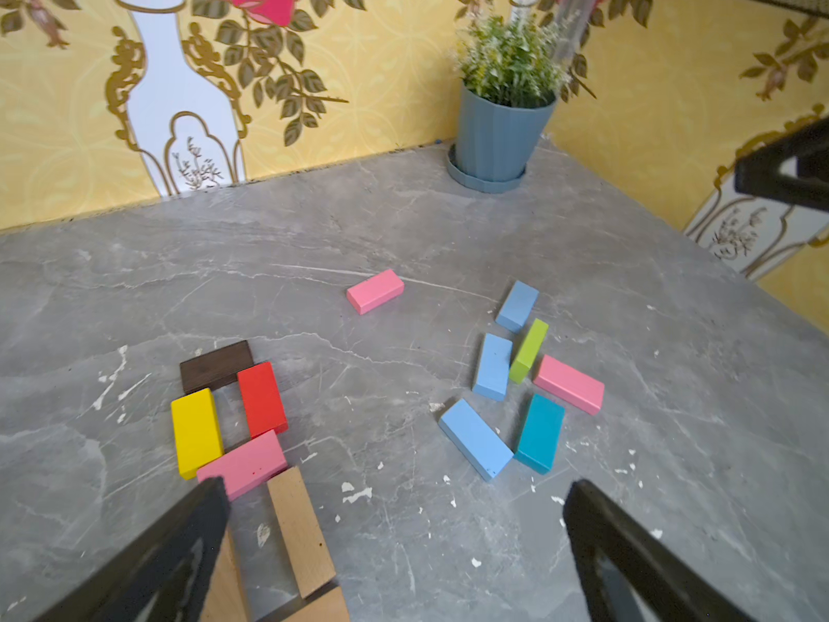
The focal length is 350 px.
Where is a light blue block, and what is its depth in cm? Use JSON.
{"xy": [488, 454], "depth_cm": 28.6}
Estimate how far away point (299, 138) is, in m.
0.544
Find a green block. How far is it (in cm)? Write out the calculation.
Position in the image: (527, 355)
Edges: (514, 381), (542, 321)
Apparent size = sqrt((542 - 514)^2 + (381 - 321)^2) = 66 px
Actual size: about 6.5 cm
Depth = focal length * actual size / apparent size = 350 * 6.5 / 66 = 34.5 cm
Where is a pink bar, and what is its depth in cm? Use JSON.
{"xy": [571, 385], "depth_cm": 33.1}
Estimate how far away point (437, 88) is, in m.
0.611
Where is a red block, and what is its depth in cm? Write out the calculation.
Position in the image: (257, 381)
Edges: (254, 366), (269, 430)
Apparent size = sqrt((269 - 254)^2 + (430 - 366)^2) = 66 px
Actual size: about 5.7 cm
Depth = focal length * actual size / apparent size = 350 * 5.7 / 66 = 30.2 cm
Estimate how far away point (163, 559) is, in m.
0.074
